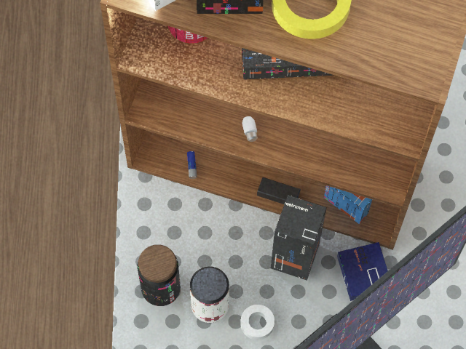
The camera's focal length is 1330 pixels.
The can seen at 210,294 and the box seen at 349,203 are 1 ft apart.
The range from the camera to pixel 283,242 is 7 ft.
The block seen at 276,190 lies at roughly 8 ft from the camera.
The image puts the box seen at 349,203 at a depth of 8 ft.
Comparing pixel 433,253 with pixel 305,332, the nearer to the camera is pixel 433,253.
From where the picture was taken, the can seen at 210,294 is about 7 ft away.
